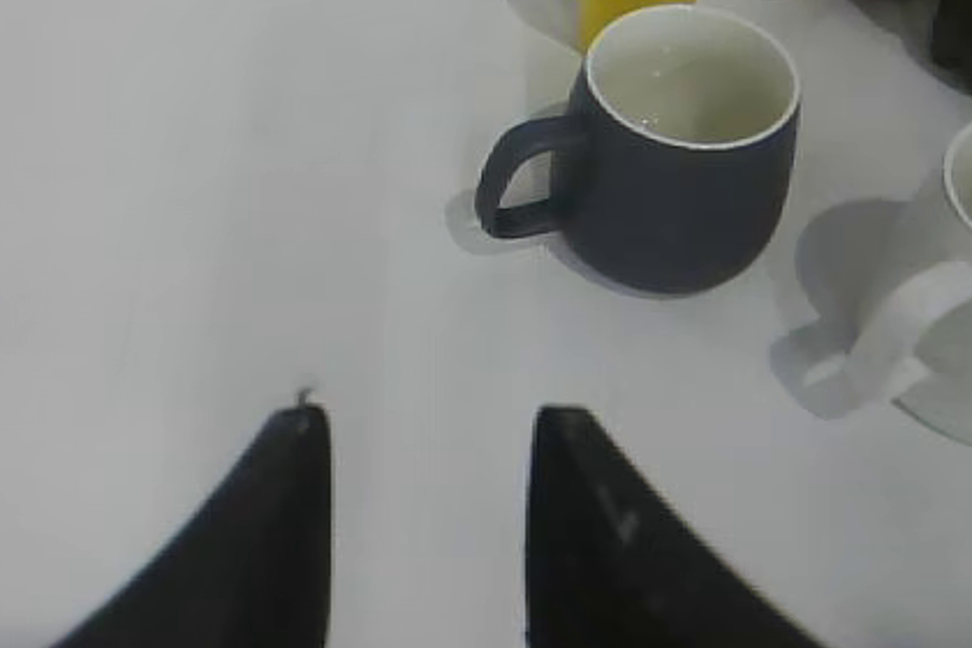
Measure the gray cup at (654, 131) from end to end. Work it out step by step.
Actual span ≈ 10.7 cm
Edge pixels: (601, 273), (701, 7)
Span in the image = sqrt((701 - 601)^2 + (273 - 7)^2) = 284 px
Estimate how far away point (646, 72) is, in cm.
44.9
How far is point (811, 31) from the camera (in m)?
0.56
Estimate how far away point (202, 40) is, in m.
0.55
